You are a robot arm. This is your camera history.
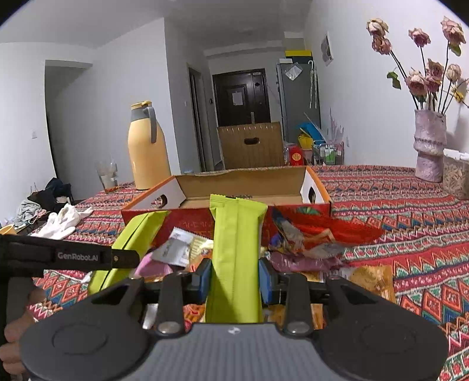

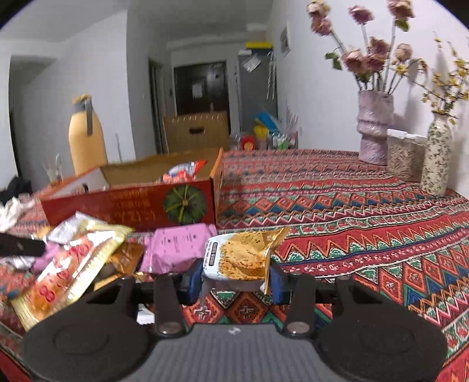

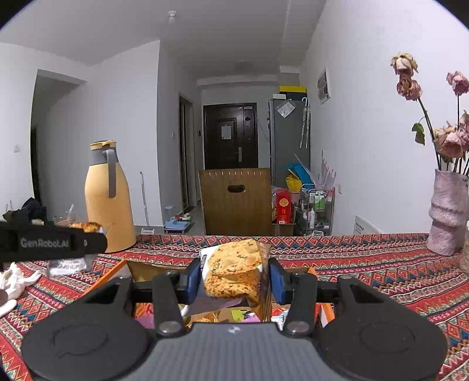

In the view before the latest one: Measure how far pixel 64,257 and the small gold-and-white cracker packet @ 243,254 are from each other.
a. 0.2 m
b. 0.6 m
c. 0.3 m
a
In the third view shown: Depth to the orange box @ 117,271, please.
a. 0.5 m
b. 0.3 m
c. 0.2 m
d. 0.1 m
b
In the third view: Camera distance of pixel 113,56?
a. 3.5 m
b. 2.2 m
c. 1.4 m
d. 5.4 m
b
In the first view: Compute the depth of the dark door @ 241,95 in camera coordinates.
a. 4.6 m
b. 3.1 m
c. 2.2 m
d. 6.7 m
a
